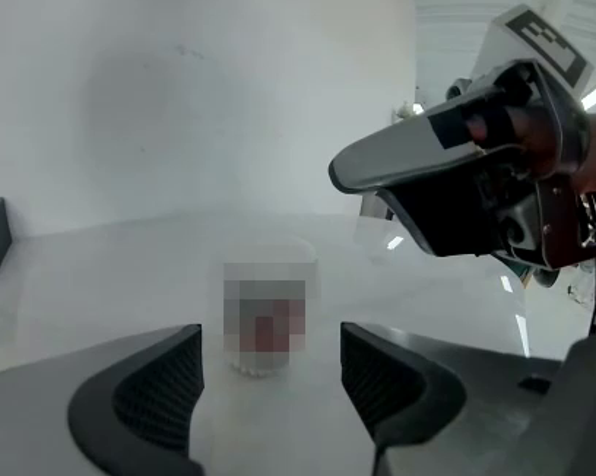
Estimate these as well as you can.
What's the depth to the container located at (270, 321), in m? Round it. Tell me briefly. From the viewpoint of this photo, the container located at (270, 321) is 0.11m away.
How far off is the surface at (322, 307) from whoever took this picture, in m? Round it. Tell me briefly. The distance from the camera to the surface at (322, 307) is 0.21m.
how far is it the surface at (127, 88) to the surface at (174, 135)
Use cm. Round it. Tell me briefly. The estimated distance from the surface at (174, 135) to the surface at (127, 88) is 11cm.
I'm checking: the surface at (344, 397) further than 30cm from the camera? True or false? false
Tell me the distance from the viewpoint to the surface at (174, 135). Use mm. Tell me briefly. Looking through the camera, the surface at (174, 135) is about 325mm away.
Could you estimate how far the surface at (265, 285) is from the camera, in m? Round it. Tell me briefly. The range from the camera to the surface at (265, 285) is 0.11m.
